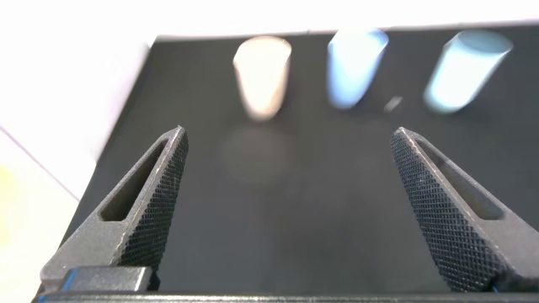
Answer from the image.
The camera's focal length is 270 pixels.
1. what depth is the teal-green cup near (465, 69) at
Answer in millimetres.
393 millimetres
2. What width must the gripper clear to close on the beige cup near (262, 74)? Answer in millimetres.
79 millimetres
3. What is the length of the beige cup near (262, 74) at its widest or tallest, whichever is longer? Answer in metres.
0.131 metres
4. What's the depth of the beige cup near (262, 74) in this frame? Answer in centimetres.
38.7 centimetres
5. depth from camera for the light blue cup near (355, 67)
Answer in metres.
0.406 metres
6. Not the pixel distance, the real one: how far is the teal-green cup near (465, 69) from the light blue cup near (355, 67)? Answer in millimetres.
157 millimetres
